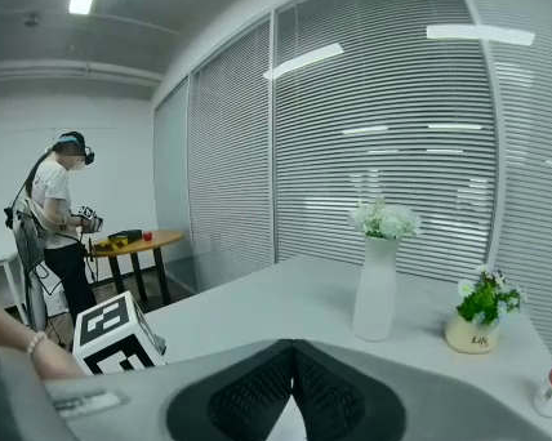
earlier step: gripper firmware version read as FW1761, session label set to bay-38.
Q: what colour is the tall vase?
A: the tall vase is white.
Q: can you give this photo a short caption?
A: flowers on a white table in a room with blinds, with a person in a headset working behind.
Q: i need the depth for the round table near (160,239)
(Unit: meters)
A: From where the picture was taken, the round table near (160,239) is about 1.613 metres away.
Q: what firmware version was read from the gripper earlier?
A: the gripper's firmware version was FW1761.
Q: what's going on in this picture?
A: a gripper camera looks over a white table with a vase of flowers, a small potted plant and a cube with black and white markers, while someone in a headset stands by a wooden table in the background.
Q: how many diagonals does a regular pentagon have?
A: a regular pentagon has five diagonals.
